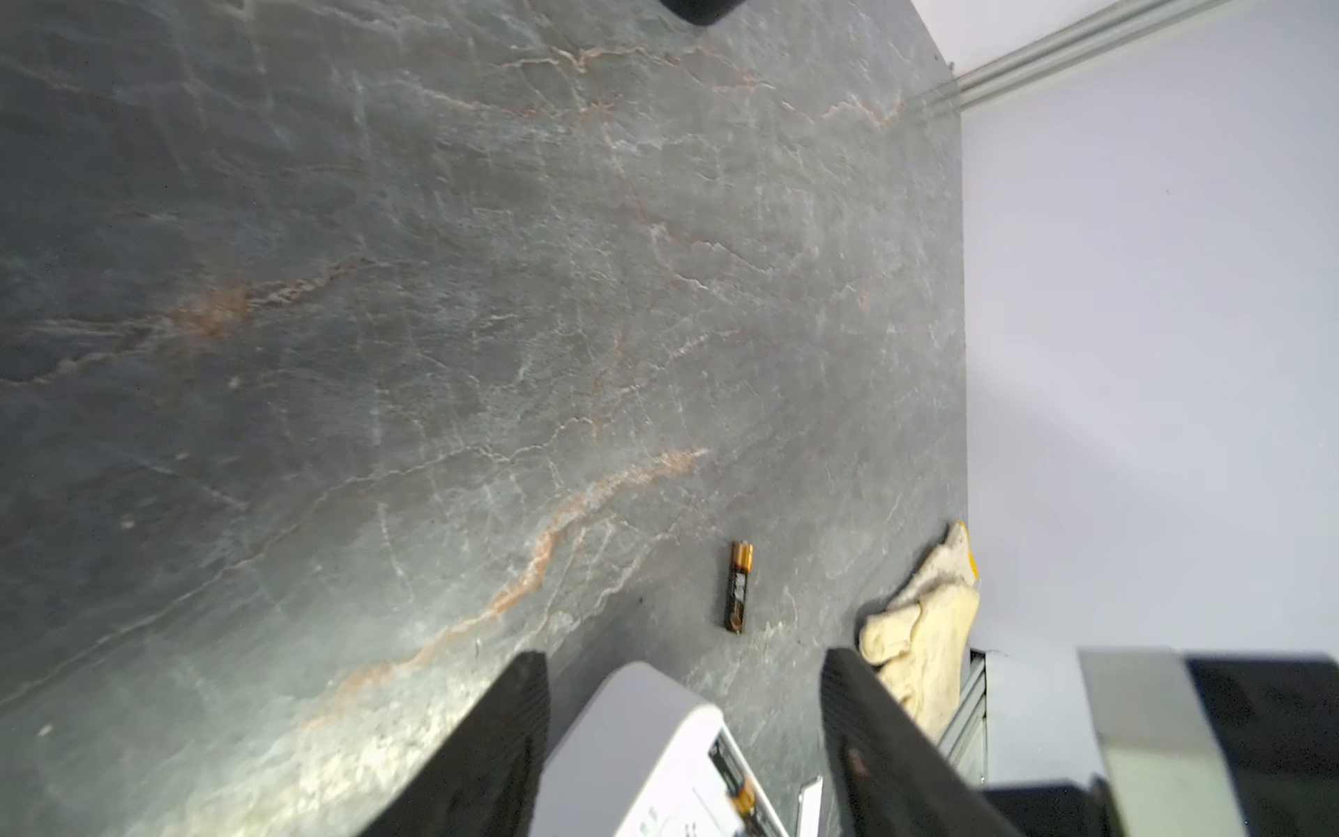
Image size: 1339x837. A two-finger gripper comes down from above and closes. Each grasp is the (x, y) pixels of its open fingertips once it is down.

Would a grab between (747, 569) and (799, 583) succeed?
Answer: No

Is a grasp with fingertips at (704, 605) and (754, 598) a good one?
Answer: Yes

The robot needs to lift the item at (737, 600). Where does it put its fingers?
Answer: [[702, 589], [757, 576]]

